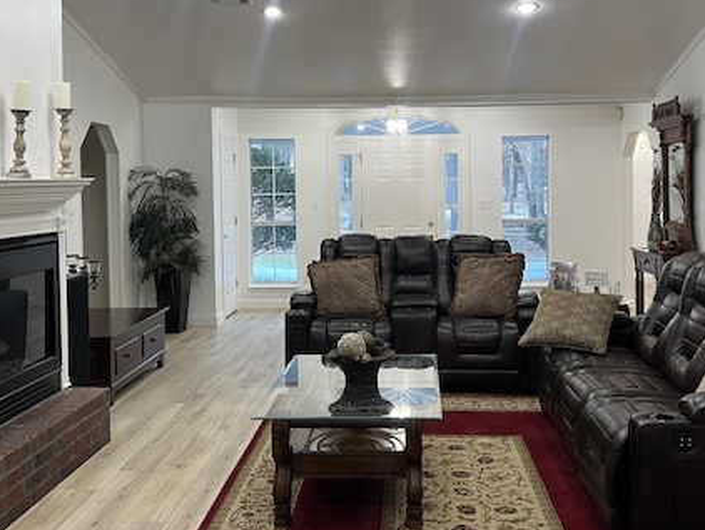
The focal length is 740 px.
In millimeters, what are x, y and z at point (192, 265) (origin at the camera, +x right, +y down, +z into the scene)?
(-1576, -5, 7344)

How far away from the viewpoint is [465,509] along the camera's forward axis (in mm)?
3223

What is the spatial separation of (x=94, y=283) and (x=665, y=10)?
516 cm

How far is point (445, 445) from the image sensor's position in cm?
402

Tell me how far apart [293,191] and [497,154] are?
2556 mm

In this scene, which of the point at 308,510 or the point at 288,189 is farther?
the point at 288,189

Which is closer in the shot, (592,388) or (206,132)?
(592,388)

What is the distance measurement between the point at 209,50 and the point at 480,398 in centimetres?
380

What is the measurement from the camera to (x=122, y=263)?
714 centimetres

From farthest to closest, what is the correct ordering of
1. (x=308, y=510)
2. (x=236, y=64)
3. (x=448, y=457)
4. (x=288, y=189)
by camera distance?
1. (x=288, y=189)
2. (x=236, y=64)
3. (x=448, y=457)
4. (x=308, y=510)

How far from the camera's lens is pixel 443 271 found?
577cm

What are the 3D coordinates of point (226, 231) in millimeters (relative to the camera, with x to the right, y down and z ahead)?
(-1398, -376, 8217)

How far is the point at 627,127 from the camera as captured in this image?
859 centimetres

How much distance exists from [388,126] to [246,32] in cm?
267

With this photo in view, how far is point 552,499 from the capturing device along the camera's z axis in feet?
10.9

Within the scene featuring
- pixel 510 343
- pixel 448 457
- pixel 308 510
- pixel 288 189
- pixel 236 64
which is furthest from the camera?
pixel 288 189

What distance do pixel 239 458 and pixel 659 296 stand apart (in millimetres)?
2507

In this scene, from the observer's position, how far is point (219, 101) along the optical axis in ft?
24.6

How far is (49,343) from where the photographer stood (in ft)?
13.3

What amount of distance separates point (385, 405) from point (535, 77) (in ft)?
15.1

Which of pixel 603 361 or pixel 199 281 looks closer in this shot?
pixel 603 361

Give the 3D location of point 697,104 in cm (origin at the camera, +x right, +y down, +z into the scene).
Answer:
(289, -135, 606)

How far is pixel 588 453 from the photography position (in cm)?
307
